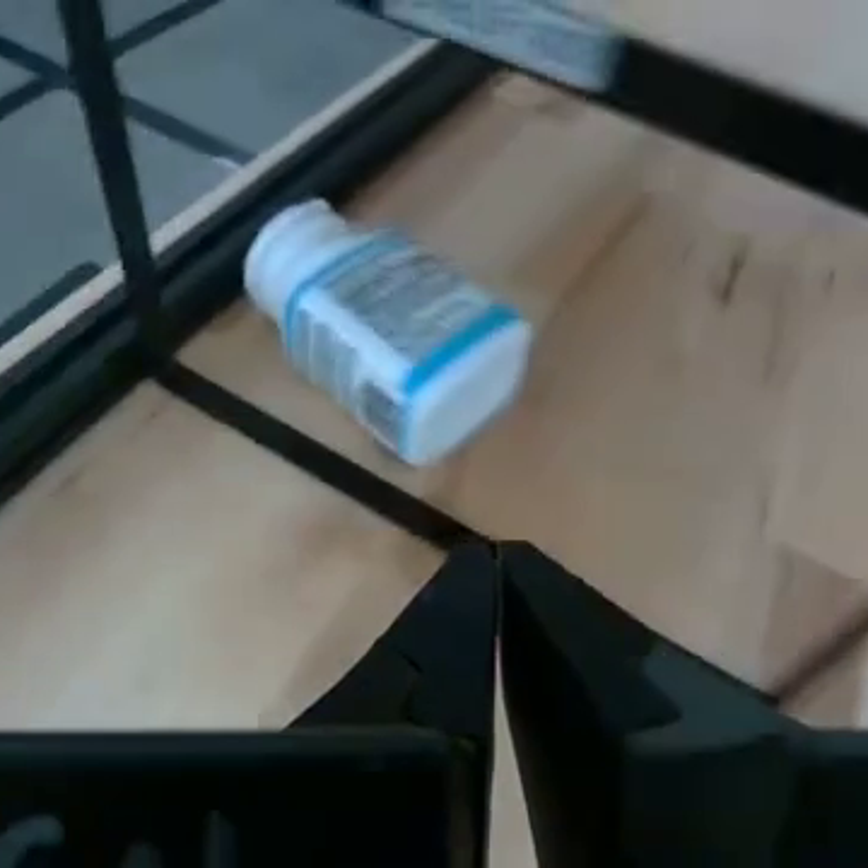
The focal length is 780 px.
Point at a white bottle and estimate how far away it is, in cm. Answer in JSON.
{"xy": [403, 338], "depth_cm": 22.2}
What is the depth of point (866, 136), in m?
0.102
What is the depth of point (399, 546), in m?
0.222
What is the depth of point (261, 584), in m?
0.210
